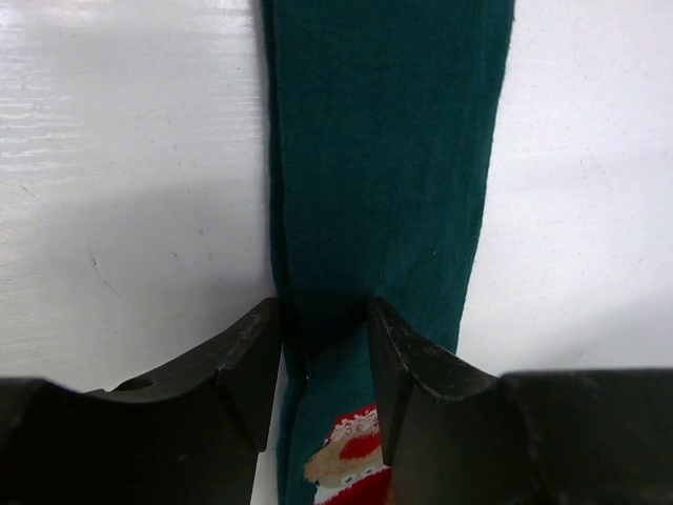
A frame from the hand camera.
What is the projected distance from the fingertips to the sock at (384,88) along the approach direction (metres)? 0.040 m
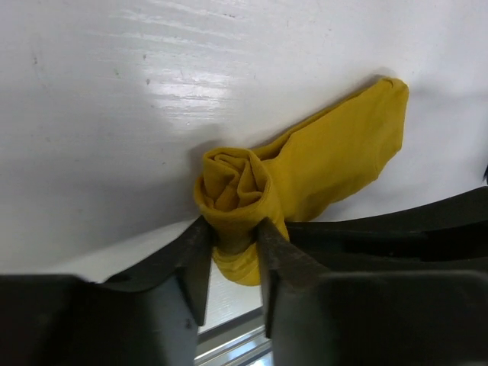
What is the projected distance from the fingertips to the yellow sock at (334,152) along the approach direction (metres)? 0.048 m
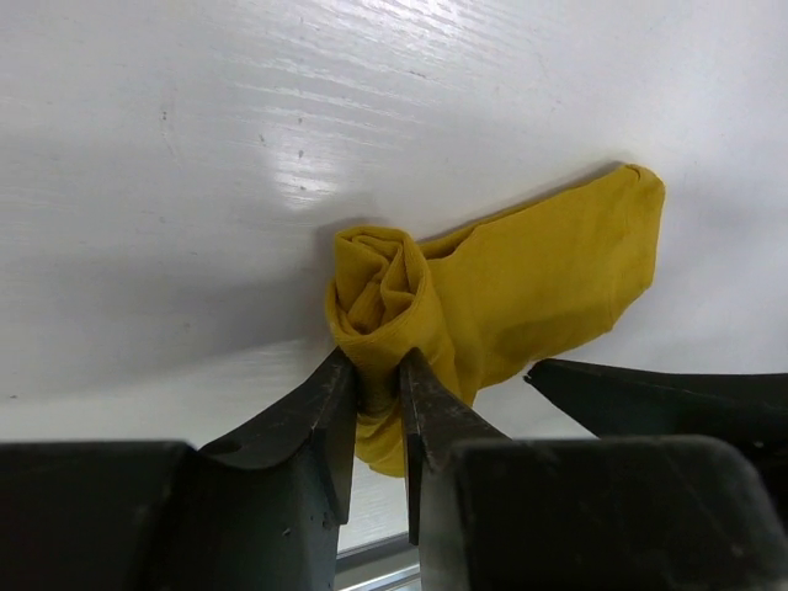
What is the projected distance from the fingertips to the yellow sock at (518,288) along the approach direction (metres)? 0.035 m
